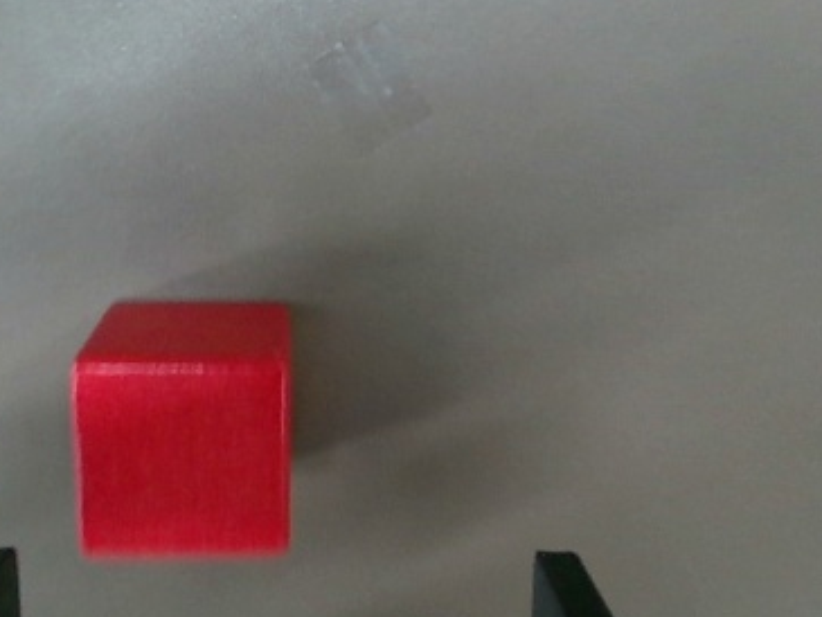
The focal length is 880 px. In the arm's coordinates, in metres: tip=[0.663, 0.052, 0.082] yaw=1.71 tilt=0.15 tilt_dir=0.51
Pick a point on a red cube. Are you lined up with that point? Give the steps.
Red cube: pixel (181, 426)
Going straight down, the gripper lands at: (279, 470)
Error right in the image ~ -0.022 m
Error up in the image ~ 0.011 m
Image right, in the arm's axes = (cos(yaw), sin(yaw)) = (cos(1.71), sin(1.71)) = (-0.139, 0.990)
Image up, in the arm's axes = (-sin(yaw), cos(yaw)) = (-0.990, -0.139)
Move = error right * image right + error up * image up = -0.022 * (-0.139, 0.990) + 0.011 * (-0.990, -0.139) = (-0.008, -0.023) m
Target = tip + move = (0.663, 0.052) + (-0.008, -0.023) = (0.655, 0.029) m
Length of the move = sqrt((-0.008)**2 + (-0.023)**2) = 0.024 m
Lined up (within 0.02 m)? 0.024 >= 0.02, so no
